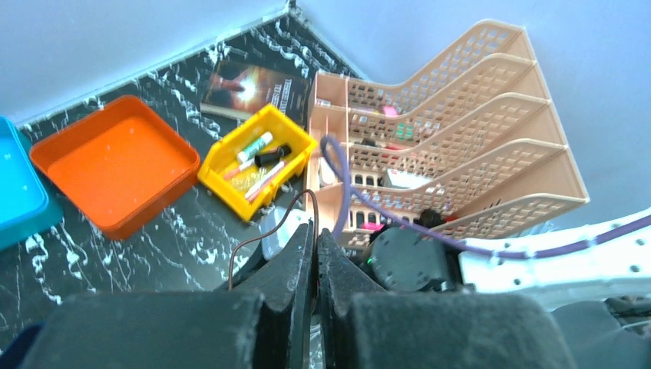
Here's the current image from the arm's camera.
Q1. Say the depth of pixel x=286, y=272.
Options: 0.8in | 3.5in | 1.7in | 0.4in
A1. 3.5in

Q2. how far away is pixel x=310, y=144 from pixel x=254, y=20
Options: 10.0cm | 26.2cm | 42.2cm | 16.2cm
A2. 42.2cm

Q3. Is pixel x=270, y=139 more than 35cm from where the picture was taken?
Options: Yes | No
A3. Yes

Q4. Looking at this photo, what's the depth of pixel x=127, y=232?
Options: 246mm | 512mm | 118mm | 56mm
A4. 512mm

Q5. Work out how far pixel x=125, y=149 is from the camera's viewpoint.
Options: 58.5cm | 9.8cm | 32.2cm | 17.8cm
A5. 58.5cm

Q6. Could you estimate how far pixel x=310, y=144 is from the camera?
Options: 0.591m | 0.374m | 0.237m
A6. 0.591m

